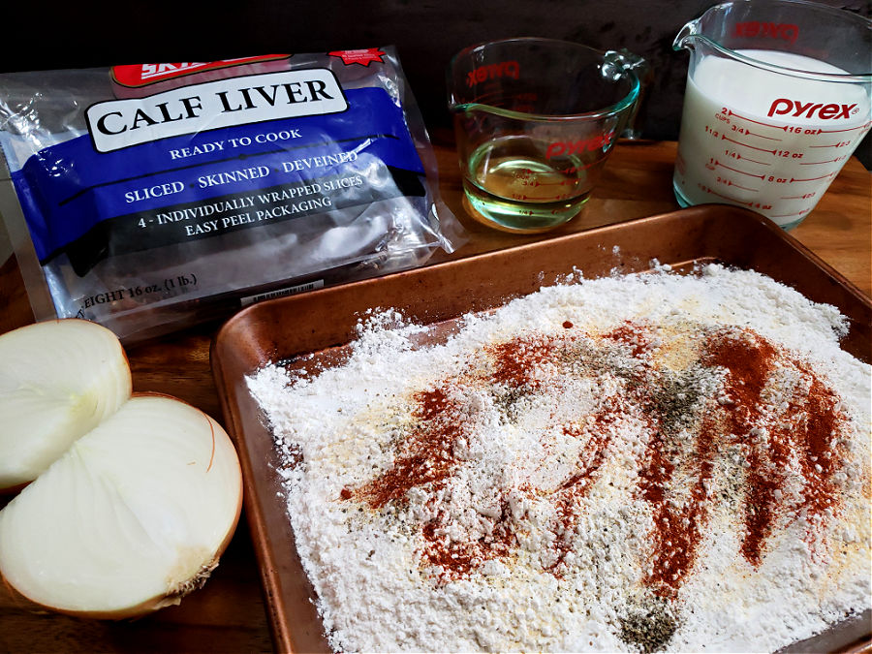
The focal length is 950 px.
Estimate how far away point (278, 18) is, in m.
0.54
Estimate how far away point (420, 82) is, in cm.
59.0
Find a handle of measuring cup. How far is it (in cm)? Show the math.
Position in the image: (644, 80)
Endpoints: (623, 47), (639, 138)
Span in pixels = √((639 − 623)² + (138 − 47)²) = 92 px
Actual span ≈ 5.0 cm
Distance = focal length × actual span ÷ span in pixels = 950 × 5.0 ÷ 92 = 51.6 cm
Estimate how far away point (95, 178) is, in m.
0.46
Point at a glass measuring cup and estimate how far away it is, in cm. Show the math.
Position in the image: (537, 127)
Endpoints: (479, 220), (587, 47)
Span in pixels = √((587 − 479)² + (220 − 47)²) = 204 px
Actual span ≈ 11.4 cm
Distance = focal length × actual span ÷ span in pixels = 950 × 11.4 ÷ 204 = 53.1 cm
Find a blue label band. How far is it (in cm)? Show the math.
Position in the image: (213, 178)
Endpoints: (24, 213), (414, 146)
Span in pixels = √((414 − 24)² + (213 − 146)²) = 396 px
Actual span ≈ 19.6 cm
Distance = focal length × actual span ÷ span in pixels = 950 × 19.6 ÷ 396 = 47.0 cm
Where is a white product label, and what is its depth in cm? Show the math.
Position in the image: (213, 107)
Endpoints: (89, 128), (339, 87)
Span in pixels = √((339 − 89)² + (128 − 87)²) = 253 px
Actual span ≈ 12.9 cm
Distance = focal length × actual span ÷ span in pixels = 950 × 12.9 ÷ 253 = 48.4 cm
